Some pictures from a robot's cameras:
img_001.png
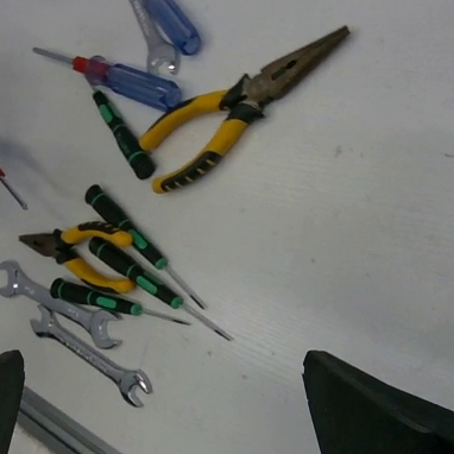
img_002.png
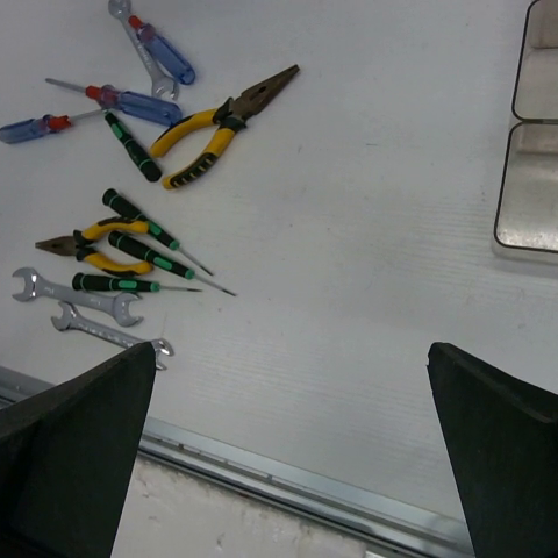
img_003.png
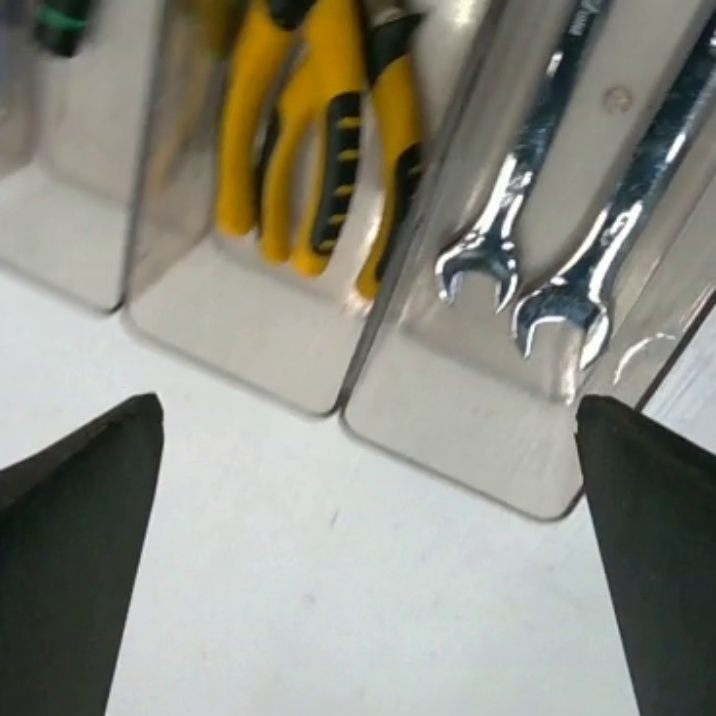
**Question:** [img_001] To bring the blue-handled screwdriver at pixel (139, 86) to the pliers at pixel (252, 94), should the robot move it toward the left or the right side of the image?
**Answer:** right

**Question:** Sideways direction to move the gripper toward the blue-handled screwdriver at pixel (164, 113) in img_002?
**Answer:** left

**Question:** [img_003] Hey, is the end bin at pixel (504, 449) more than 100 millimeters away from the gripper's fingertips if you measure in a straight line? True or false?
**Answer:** True

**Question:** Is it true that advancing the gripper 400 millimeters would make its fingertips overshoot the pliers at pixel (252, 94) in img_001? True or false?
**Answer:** True

